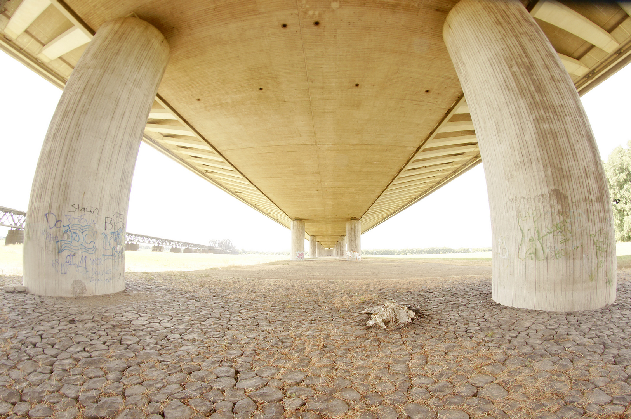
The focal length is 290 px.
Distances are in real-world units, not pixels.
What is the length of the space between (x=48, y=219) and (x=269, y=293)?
523cm

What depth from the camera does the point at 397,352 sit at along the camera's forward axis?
12.3 feet

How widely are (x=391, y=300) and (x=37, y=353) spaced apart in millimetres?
5431

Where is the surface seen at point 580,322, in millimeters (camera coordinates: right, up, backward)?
(4167, -1775, -4531)

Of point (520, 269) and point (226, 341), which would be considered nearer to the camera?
point (226, 341)

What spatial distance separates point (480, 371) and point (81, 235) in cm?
774

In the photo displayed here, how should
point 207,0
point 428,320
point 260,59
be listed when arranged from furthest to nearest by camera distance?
point 260,59 → point 207,0 → point 428,320

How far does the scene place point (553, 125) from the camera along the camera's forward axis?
5660 millimetres

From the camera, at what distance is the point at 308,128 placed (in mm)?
15016

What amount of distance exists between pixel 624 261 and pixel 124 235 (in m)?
20.3

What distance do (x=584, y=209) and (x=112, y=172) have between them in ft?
33.1

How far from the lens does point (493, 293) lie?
6.28 meters

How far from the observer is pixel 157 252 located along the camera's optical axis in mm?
49469

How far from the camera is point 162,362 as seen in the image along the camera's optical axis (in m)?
3.39

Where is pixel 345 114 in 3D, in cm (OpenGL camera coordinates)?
(145, 456, -1378)

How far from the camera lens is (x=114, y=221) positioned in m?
6.96

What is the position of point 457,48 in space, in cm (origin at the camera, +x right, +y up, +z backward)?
(374, 424, -758)

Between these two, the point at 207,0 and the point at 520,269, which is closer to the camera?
the point at 520,269

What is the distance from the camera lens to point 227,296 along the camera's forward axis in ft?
24.0

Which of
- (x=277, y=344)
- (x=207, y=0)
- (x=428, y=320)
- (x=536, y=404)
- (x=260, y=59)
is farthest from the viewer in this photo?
(x=260, y=59)

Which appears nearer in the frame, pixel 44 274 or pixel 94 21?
pixel 44 274

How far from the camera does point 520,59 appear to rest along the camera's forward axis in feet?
20.4

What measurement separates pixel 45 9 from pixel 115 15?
267cm
